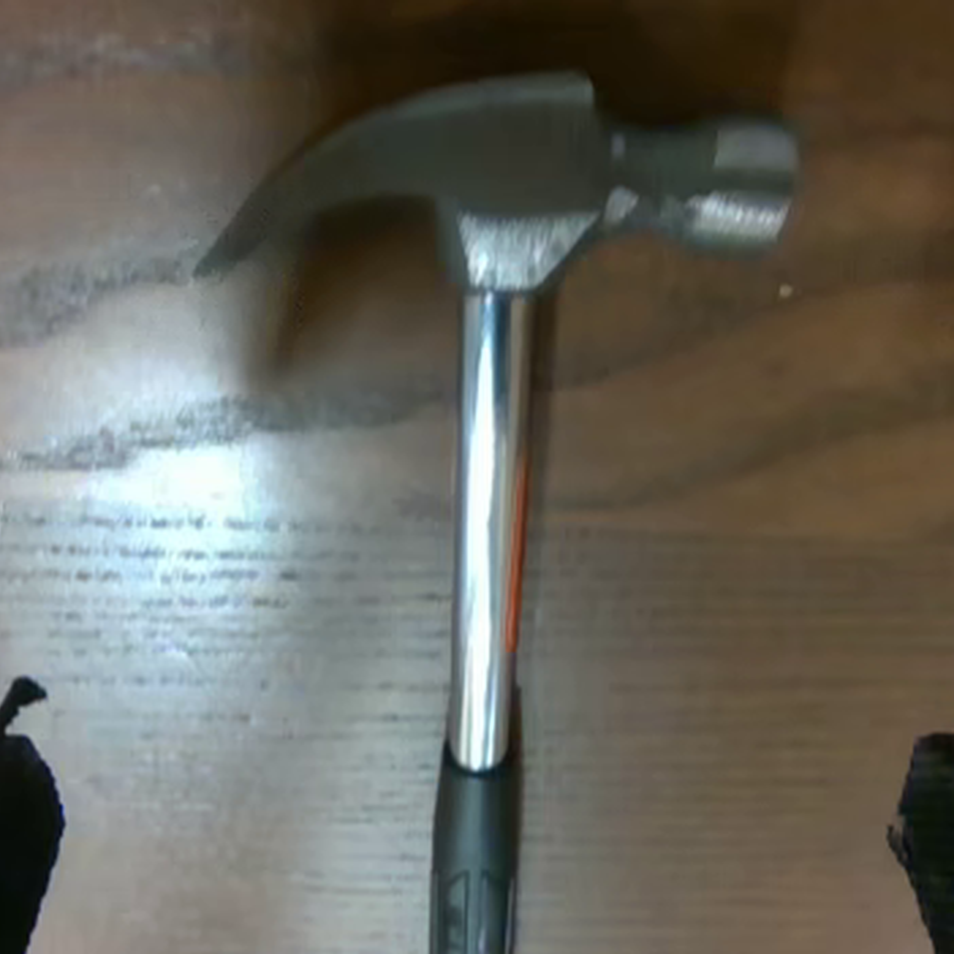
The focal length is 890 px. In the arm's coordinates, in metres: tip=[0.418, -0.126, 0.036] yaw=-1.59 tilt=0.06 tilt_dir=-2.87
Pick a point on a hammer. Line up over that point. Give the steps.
Hammer: pixel (542, 178)
Spot straight below the gripper: (466, 593)
Error right in the image ≈ 0.008 m
Error up in the image ≈ 0.060 m
Image right, in the arm's axes = (cos(yaw), sin(yaw)) = (cos(-1.59), sin(-1.59)) = (-0.019, -1.000)
Image up, in the arm's axes = (-sin(yaw), cos(yaw)) = (1.000, -0.019)
Move = error right × image right + error up × image up = 0.008 × (-0.019, -1.000) + 0.060 × (1.000, -0.019) = (0.060, -0.009) m
New position = tip + move = (0.418, -0.126) + (0.060, -0.009) = (0.478, -0.135) m
Length of the move = √(0.060² + (-0.009)²) = 0.061 m
Lined up before the move (within 0.02 m)? 0.061 ≥ 0.02, so no
